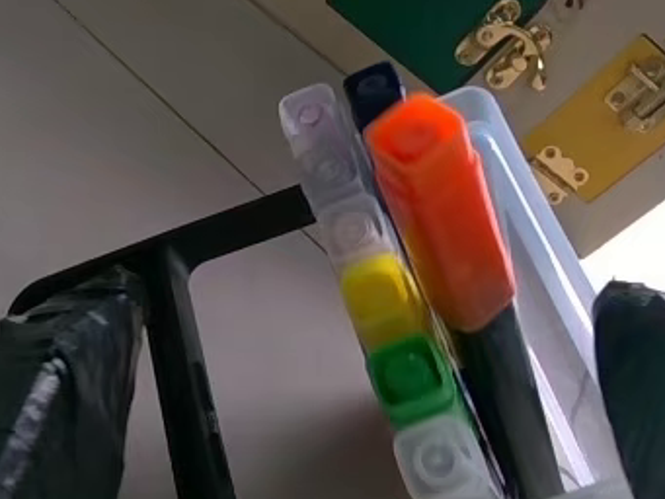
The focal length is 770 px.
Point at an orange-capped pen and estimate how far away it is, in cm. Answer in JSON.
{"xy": [428, 170], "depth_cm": 9.7}
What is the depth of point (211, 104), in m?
0.266
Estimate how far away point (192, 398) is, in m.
0.126
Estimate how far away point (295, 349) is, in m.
0.212
